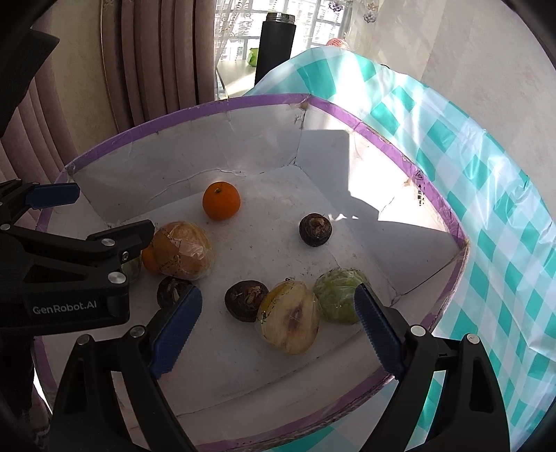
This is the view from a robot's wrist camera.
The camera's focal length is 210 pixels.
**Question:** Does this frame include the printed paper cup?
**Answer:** No.

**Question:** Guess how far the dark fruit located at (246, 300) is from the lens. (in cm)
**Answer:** 17.6

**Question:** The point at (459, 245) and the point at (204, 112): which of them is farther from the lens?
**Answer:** point at (204, 112)

